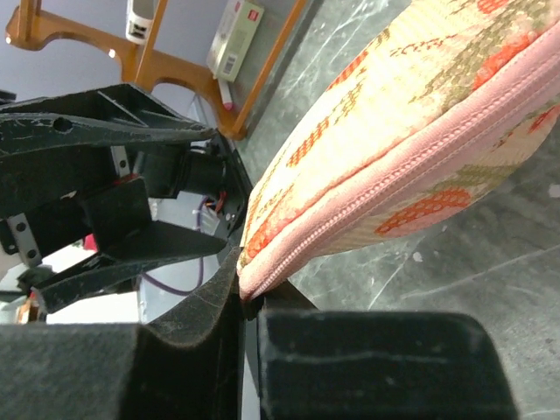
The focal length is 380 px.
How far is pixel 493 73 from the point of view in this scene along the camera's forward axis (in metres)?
0.07

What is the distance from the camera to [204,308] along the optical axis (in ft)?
0.27

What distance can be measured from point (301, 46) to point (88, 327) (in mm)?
473

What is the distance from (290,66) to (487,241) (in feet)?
1.09

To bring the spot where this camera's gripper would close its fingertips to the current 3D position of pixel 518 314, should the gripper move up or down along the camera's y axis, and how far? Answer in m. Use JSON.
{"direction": "down", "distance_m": 0.040}

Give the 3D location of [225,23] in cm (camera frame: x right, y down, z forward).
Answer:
(-7.9, -26.9, 54.2)

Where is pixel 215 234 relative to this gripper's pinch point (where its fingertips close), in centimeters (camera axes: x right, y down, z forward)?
(-8.9, 1.9, 42.7)

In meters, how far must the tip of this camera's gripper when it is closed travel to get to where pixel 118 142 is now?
0.12

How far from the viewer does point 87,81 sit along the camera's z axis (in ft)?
2.33

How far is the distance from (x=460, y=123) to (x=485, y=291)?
0.19 metres

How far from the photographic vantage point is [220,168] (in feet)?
1.83

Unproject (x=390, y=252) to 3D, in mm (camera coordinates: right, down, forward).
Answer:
(85, 33, 296)

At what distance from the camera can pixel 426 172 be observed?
77 millimetres

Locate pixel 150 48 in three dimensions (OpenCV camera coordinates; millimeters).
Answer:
(-159, -197, 456)

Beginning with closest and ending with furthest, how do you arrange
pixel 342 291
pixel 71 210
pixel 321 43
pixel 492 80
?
pixel 492 80 < pixel 71 210 < pixel 342 291 < pixel 321 43

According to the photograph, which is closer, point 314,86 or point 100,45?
point 314,86

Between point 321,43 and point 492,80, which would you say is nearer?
point 492,80

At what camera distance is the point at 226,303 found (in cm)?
8.7

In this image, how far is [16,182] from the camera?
0.699ft

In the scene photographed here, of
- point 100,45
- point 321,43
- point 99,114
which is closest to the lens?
point 99,114

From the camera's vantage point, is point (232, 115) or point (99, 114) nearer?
point (99, 114)

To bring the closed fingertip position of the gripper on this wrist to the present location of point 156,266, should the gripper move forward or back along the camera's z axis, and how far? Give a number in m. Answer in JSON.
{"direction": "forward", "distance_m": 0.102}

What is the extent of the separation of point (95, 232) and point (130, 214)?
0.03 meters

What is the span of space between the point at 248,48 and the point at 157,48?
18.5 cm

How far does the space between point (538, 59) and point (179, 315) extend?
8.5 cm

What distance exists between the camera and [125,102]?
0.803ft

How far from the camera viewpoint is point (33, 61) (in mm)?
659
